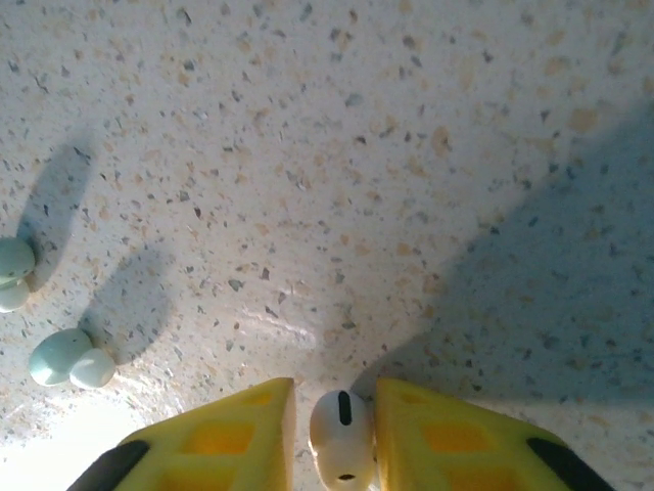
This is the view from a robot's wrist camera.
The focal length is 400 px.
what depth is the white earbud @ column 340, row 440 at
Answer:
3.5 inches
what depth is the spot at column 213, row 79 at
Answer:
3.7 inches
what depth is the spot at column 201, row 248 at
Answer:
4.2 inches
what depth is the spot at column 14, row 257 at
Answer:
4.9 inches
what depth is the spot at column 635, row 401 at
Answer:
3.0 inches
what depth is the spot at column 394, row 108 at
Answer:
3.2 inches
